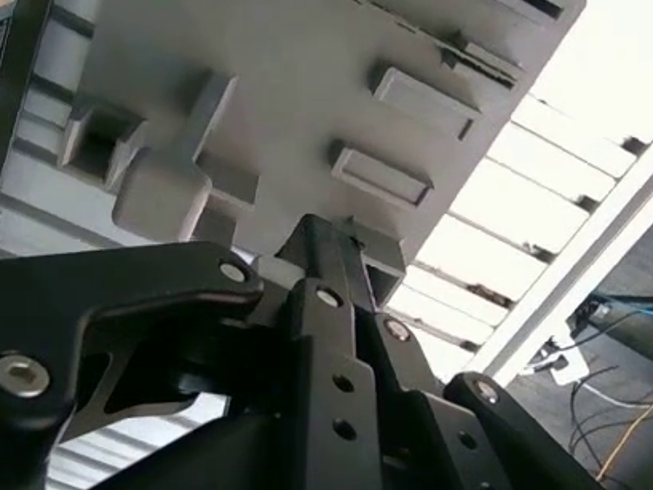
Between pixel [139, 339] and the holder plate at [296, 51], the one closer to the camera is pixel [139, 339].
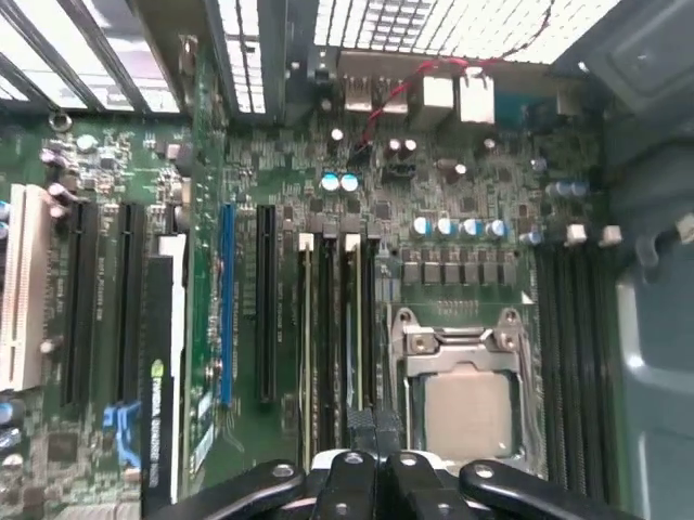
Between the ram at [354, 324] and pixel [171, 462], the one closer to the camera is pixel [171, 462].
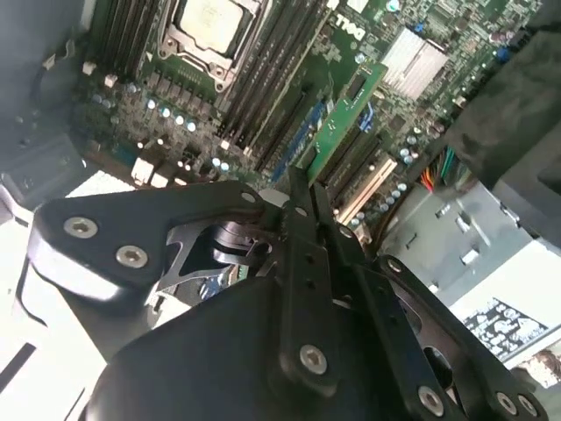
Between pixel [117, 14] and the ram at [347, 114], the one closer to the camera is the ram at [347, 114].
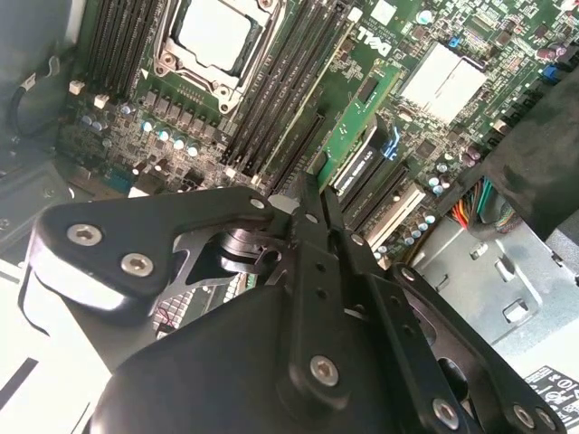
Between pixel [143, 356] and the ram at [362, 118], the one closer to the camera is pixel [143, 356].
